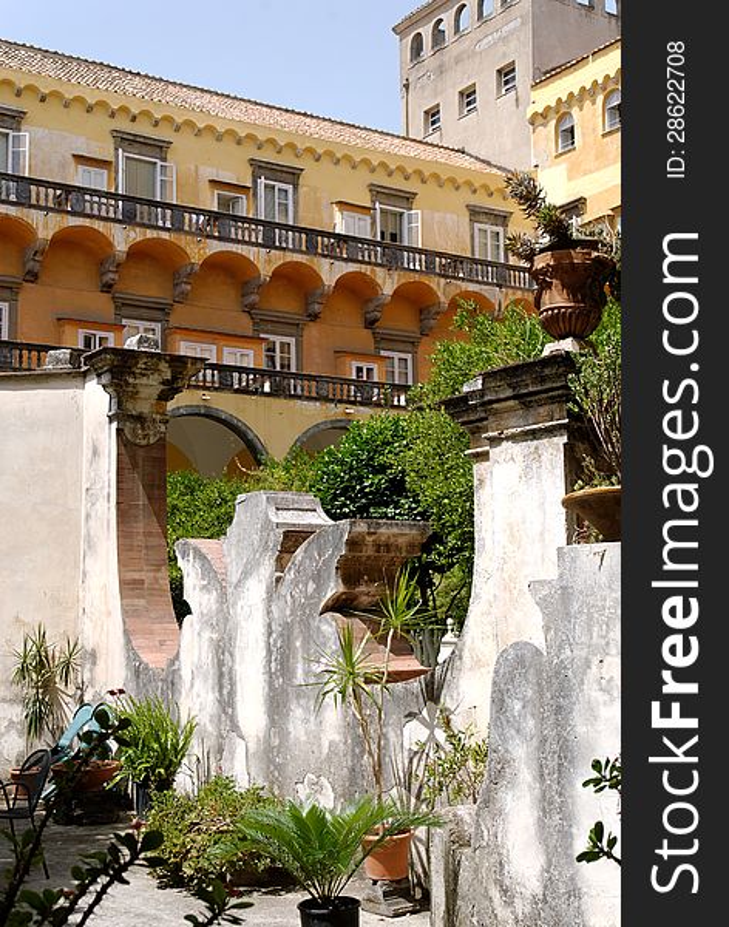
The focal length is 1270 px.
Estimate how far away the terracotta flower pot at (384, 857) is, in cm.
692.2
